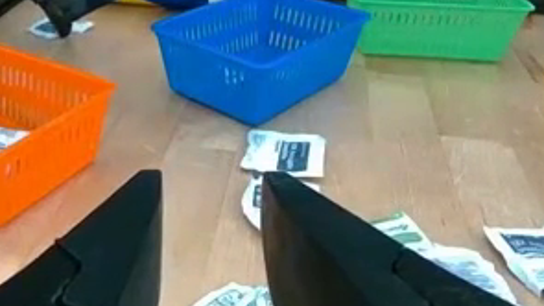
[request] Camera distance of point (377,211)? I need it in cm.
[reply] 37.1 cm.
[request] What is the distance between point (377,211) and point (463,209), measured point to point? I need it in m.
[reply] 0.052 m.
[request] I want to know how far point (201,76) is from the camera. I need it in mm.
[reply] 448 mm.
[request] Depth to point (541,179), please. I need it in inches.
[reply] 16.5 in.
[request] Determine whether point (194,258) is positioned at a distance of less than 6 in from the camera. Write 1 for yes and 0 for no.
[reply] 0
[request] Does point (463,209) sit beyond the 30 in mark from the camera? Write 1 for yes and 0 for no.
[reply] 0
